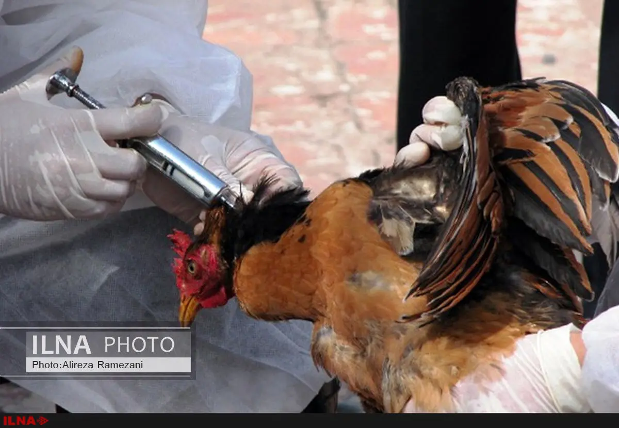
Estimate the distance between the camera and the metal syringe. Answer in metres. 1.051 m.
